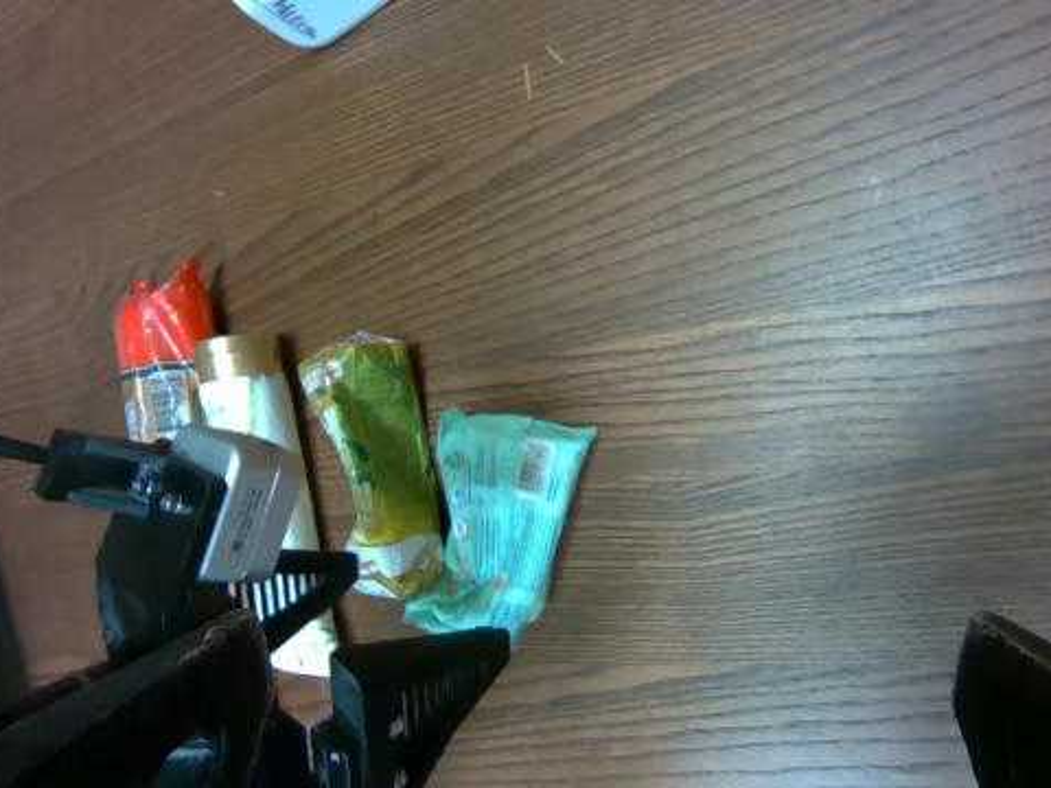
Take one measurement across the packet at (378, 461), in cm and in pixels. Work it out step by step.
Real size ≈ 13.6 cm
Edge pixels: (347, 338), (411, 593)
Size in the image = √((411 - 347)² + (593 - 338)²) = 263 px
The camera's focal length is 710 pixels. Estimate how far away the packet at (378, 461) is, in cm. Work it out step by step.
Distance = focal length · real size / size in the image = 710 · 13.6 / 263 = 36.7 cm
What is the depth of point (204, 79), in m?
0.475
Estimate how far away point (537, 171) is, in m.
0.375
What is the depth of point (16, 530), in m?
0.581
